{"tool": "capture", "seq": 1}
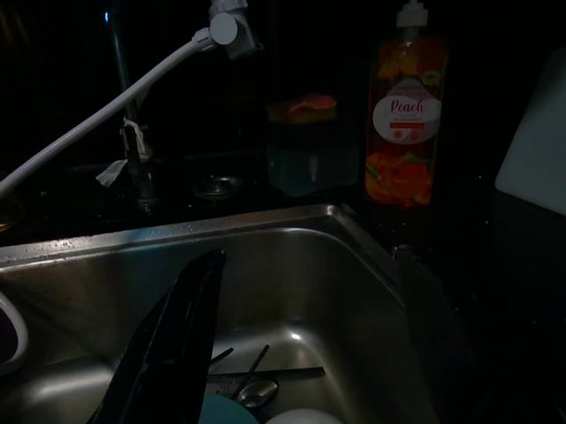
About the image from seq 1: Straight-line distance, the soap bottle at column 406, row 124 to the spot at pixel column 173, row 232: 33.4 centimetres.
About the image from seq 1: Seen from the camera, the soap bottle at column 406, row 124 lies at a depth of 43.0 centimetres.
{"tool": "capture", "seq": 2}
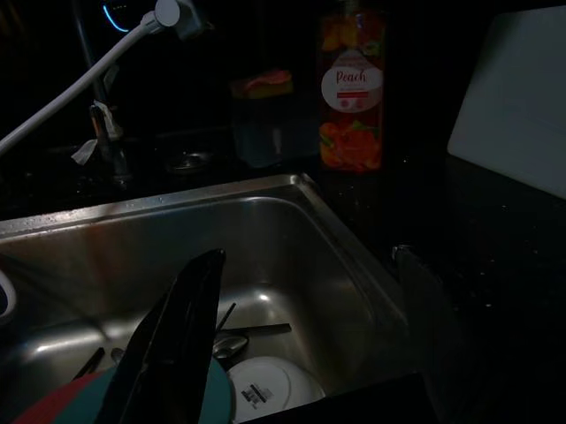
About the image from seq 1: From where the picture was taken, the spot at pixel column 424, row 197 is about 46.1 centimetres away.
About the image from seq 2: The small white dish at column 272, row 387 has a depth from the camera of 41.2 centimetres.
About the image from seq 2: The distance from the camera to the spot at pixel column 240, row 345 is 52.8 centimetres.
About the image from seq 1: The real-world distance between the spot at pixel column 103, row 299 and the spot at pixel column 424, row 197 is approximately 45.0 centimetres.
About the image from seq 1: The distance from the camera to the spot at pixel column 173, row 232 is 49.2 centimetres.
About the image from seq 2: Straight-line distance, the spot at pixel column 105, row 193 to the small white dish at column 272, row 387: 37.5 centimetres.
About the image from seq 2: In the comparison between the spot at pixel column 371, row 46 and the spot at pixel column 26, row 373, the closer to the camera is the spot at pixel column 371, row 46.
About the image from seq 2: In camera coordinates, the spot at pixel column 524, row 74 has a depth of 43.9 centimetres.
